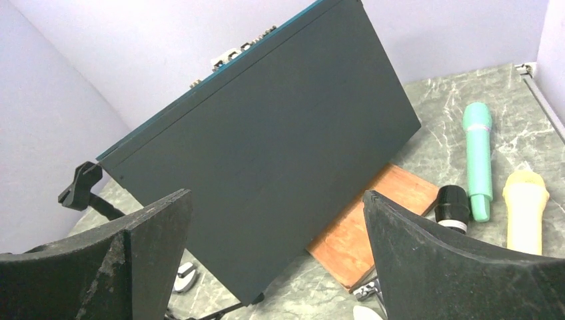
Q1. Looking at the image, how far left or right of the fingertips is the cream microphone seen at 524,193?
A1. Right by 0.322 m.

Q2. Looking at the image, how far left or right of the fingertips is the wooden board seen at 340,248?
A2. Right by 0.088 m.

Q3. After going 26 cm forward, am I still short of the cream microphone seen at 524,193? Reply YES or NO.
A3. NO.

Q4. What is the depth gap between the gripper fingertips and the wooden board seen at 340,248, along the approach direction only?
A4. 0.105 m.

